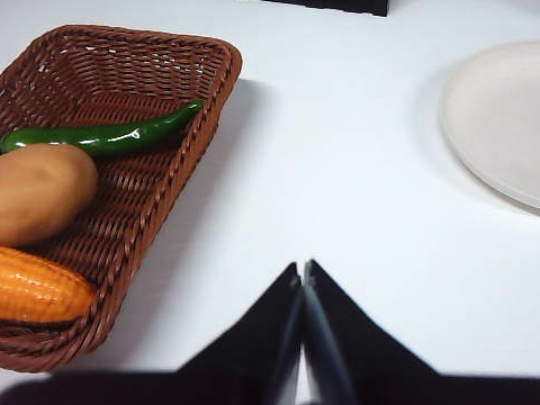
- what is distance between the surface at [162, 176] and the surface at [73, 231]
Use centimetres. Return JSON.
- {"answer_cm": 7.7}
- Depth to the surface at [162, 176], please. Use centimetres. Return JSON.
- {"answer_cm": 41.6}
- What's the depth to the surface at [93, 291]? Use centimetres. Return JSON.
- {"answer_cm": 32.8}
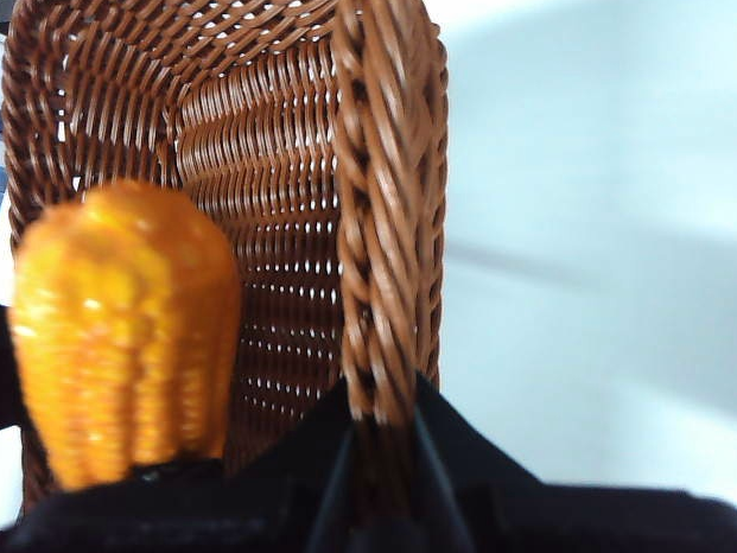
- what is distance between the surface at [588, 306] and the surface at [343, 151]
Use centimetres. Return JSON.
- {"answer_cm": 18.8}
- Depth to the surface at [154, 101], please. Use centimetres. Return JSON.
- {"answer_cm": 24.1}
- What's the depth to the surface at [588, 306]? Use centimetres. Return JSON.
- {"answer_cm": 25.4}
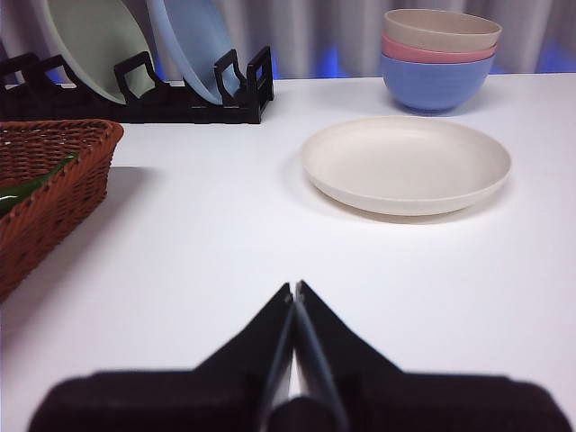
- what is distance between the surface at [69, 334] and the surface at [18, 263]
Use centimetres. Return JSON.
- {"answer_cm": 7.3}
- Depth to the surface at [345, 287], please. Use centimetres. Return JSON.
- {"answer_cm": 29.1}
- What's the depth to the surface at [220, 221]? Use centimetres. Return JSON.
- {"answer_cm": 36.9}
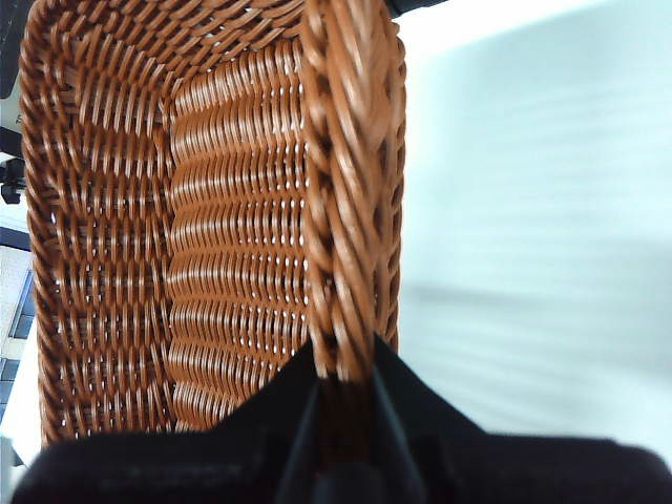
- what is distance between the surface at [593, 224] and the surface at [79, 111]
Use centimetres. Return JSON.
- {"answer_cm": 27.7}
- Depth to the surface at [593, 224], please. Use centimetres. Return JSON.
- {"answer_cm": 27.0}
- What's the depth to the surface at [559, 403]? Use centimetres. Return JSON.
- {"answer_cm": 25.9}
